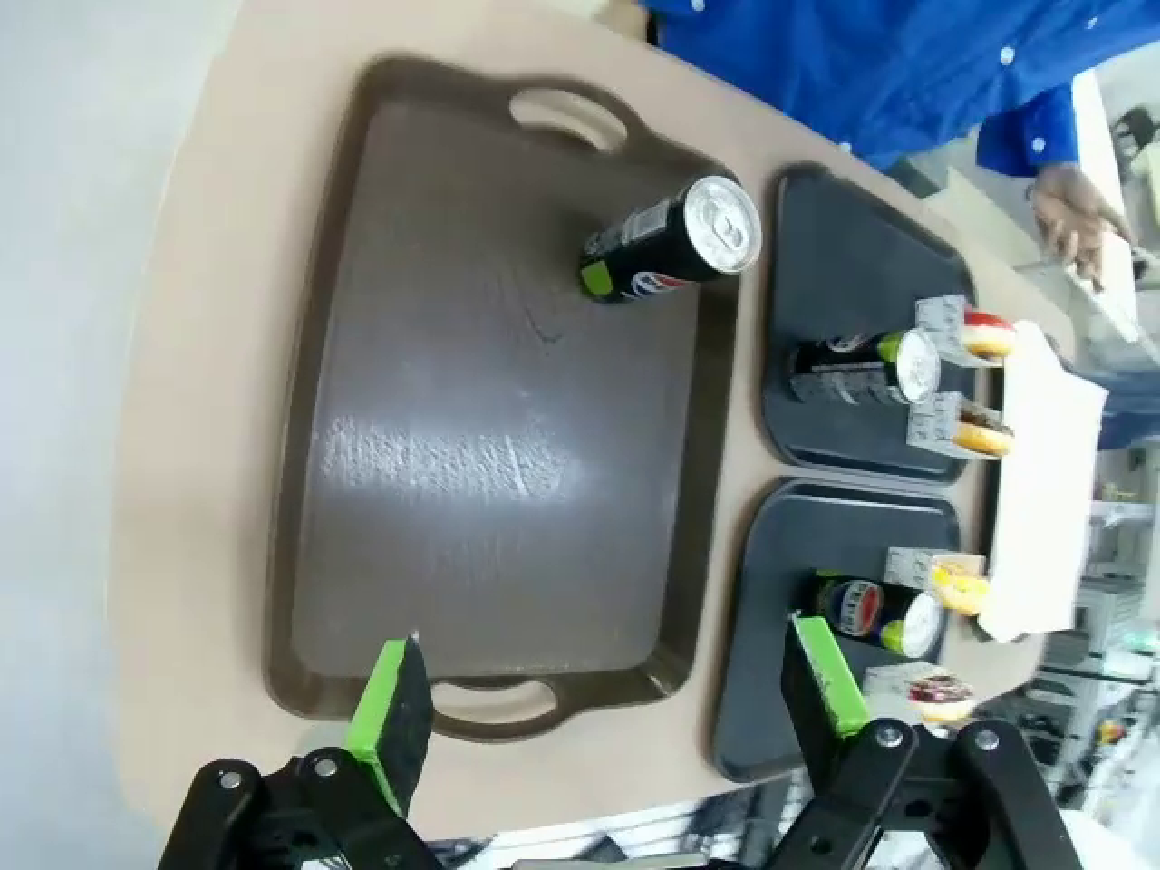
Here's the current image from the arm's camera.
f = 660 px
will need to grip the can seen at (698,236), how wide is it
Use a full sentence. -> A grasp on the can seen at (698,236) requires a jaw opening of about 1.9 in.
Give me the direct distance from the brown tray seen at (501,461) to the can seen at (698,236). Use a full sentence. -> Between the brown tray seen at (501,461) and the can seen at (698,236), the distance is 6.9 in.
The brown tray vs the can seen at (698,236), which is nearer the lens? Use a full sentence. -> Of the brown tray and the can seen at (698,236), the camera is closer to the can.
